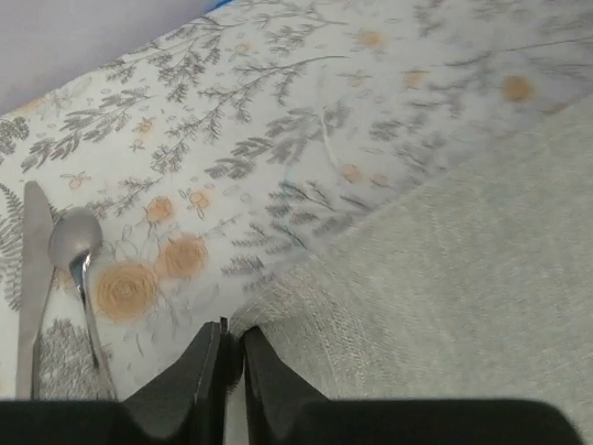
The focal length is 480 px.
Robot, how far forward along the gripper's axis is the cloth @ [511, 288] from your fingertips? 55 millimetres
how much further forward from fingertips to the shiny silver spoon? 128 millimetres
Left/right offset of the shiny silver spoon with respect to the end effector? left by 104 millimetres
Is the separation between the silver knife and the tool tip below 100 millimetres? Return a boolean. false
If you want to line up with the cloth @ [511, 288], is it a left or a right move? right
